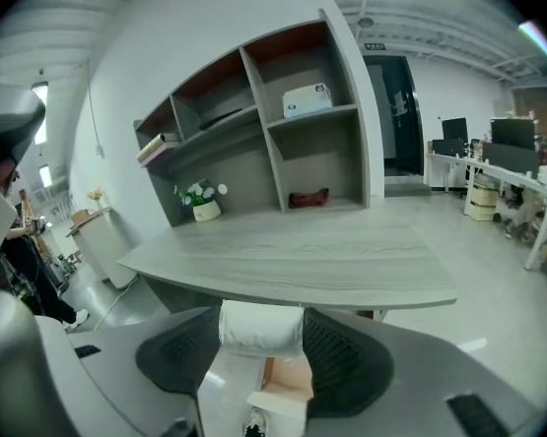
What's the camera's distance to the white roll at (260, 328)?
a) 36 mm
b) 123 mm
c) 54 mm
d) 81 mm
Answer:
d)
Which of the spot at (253, 277) and the spot at (266, 97) is at the front, depth-wise?
a) the spot at (253, 277)
b) the spot at (266, 97)
Answer:
a)
Could you figure out which of the spot at (200, 267) and the spot at (277, 316) is farther away?
a) the spot at (200, 267)
b) the spot at (277, 316)
Answer:
a)
Compared with the spot at (298, 222), is the spot at (212, 201) farther from the camera?
a) Yes
b) No
Answer:
a)
From this vantage point, how far off is the spot at (373, 202)?
a) 246 mm
b) 408 mm
c) 1127 mm
d) 679 mm
Answer:
b)
